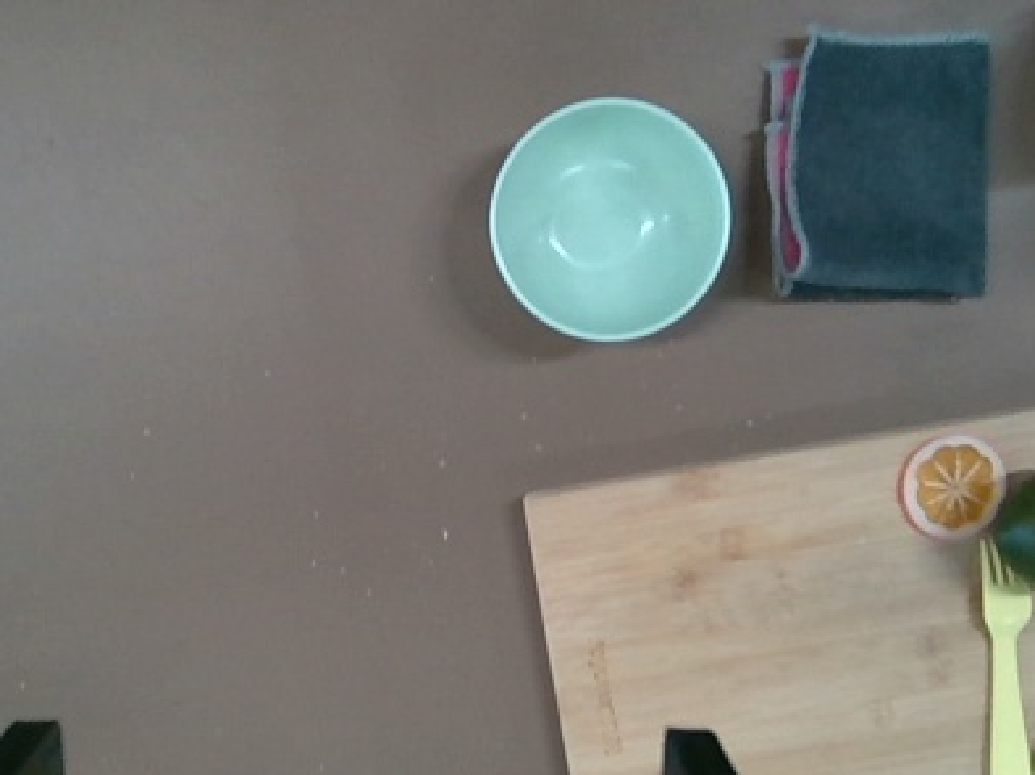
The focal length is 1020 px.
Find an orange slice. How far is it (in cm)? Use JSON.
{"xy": [954, 476], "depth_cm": 55.3}
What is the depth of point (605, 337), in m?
0.515
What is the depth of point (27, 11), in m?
0.558
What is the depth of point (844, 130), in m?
0.536
